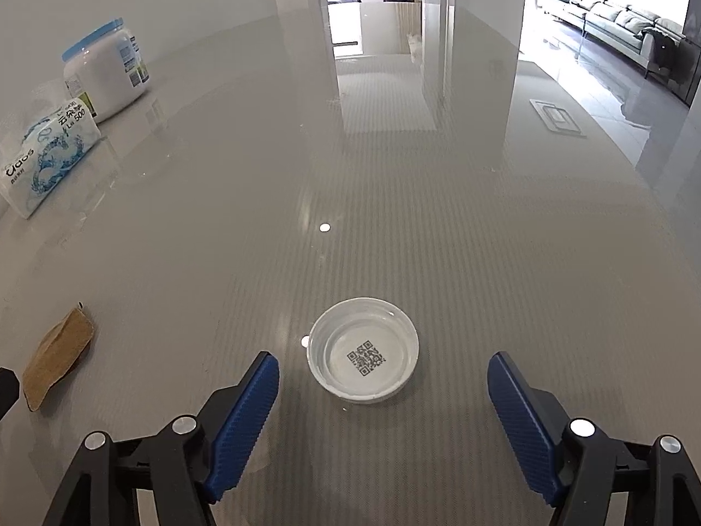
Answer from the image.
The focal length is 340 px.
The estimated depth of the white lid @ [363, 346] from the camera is five inches.
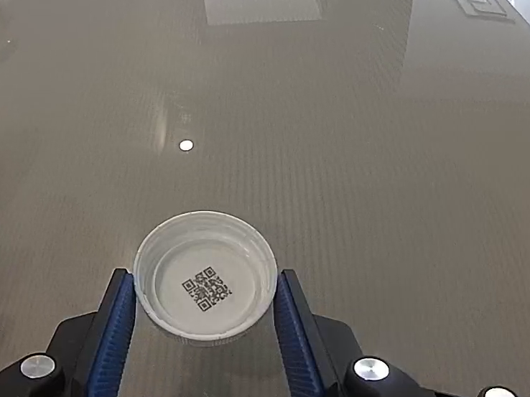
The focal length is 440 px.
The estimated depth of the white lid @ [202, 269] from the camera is five inches.
